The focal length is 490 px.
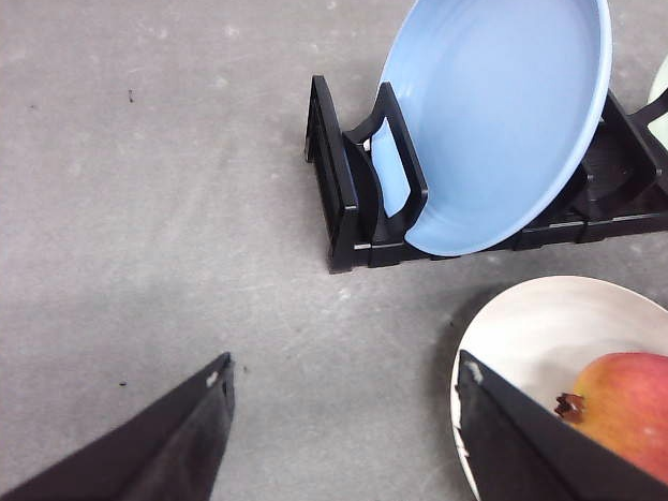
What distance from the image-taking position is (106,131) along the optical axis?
40.7 cm

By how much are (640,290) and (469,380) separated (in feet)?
1.135

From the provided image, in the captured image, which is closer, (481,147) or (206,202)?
(481,147)

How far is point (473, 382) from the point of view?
108 millimetres

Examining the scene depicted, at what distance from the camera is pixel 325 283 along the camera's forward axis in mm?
356

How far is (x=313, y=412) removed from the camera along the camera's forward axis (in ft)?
1.008

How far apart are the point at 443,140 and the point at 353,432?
0.217 m

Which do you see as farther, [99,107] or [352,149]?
[99,107]

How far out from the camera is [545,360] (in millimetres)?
342

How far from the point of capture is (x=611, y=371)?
27.6 centimetres

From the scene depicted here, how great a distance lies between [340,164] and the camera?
31.3cm

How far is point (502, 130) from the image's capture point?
31.3cm

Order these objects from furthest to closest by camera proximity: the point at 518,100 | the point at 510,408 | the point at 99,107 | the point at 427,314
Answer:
the point at 99,107 > the point at 427,314 > the point at 518,100 > the point at 510,408

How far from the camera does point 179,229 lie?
0.365 m

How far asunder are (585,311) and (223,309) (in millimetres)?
266

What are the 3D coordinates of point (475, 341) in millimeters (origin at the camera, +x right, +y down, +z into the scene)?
(94, 61, 323)

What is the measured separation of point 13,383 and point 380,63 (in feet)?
1.341

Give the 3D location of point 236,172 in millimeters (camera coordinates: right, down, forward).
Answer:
(-79, -64, 400)

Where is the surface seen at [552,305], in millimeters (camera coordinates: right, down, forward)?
(161, 40, 355)

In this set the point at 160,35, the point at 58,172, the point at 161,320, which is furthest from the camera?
the point at 160,35

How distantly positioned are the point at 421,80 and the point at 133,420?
35.2 centimetres

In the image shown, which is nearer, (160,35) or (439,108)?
(439,108)

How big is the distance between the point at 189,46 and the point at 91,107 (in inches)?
4.49
